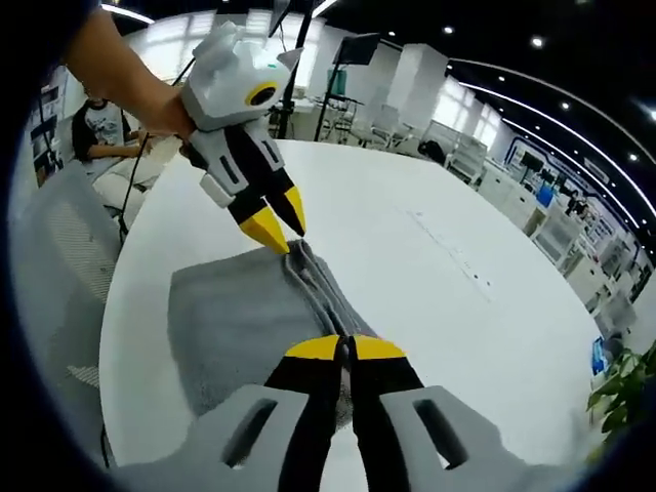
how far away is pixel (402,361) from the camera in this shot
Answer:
about 7.9 cm
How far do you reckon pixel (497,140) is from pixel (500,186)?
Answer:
about 484.0 cm
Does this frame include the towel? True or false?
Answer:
true
